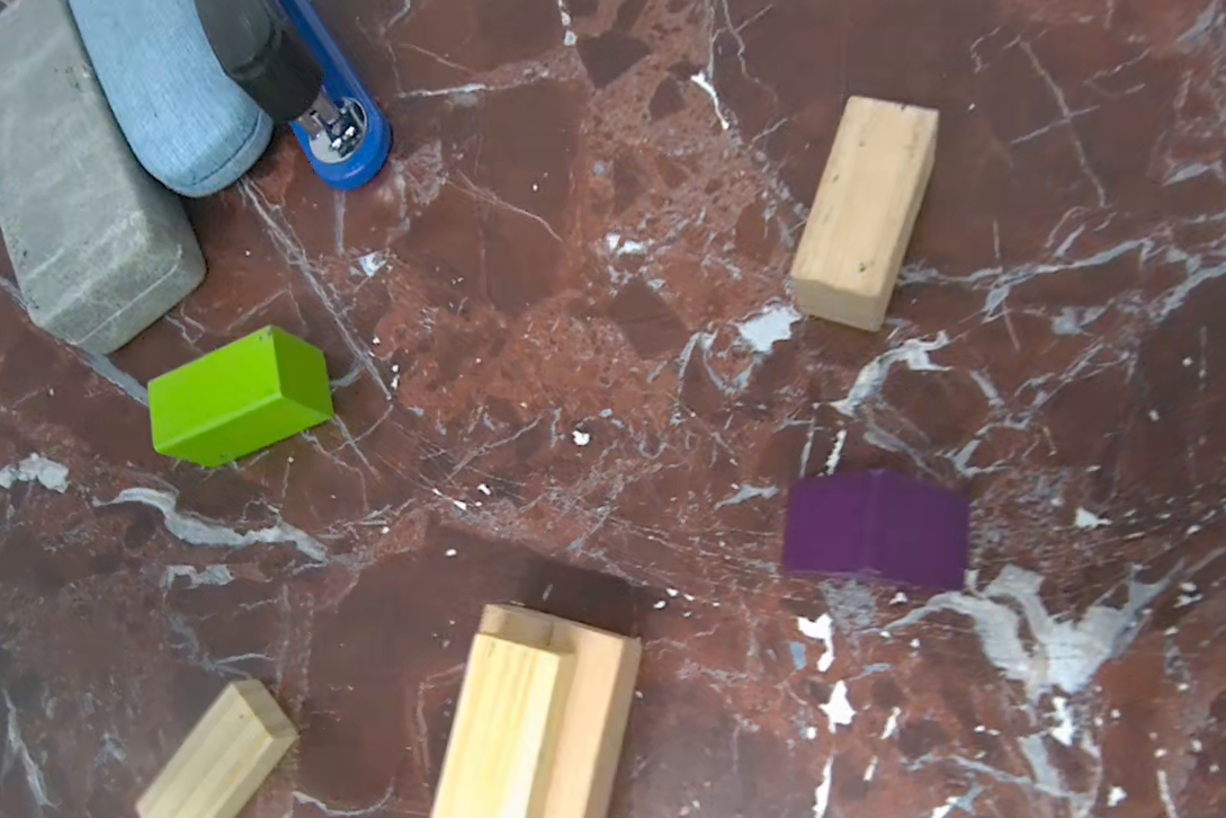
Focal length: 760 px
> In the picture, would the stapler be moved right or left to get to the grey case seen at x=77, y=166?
Left
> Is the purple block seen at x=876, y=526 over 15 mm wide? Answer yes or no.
Yes
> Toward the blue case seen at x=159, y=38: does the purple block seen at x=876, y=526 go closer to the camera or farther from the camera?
Farther
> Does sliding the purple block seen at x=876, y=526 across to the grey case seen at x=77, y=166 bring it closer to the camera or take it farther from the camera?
Farther
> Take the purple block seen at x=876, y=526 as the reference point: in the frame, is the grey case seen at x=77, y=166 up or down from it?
Up
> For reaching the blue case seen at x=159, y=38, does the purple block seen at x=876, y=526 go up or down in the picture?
Up
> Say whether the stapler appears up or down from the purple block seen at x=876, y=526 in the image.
Up
